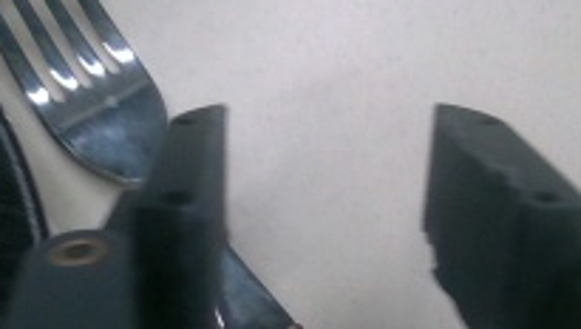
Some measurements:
| point (x=208, y=137) observed depth | 101 millimetres |
| distance from camera to point (x=474, y=69) | 151 millimetres |
| lens-to-point (x=75, y=80) distance | 133 millimetres |
| camera depth of point (x=457, y=211) | 97 millimetres |
| point (x=454, y=32) depth (from camera) | 153 millimetres |
| direct distance point (x=208, y=137)–point (x=457, y=211) | 42 millimetres |
| straight-line distance point (x=128, y=63) to point (x=488, y=75) | 84 millimetres |
| point (x=128, y=63) range from camera | 136 millimetres |
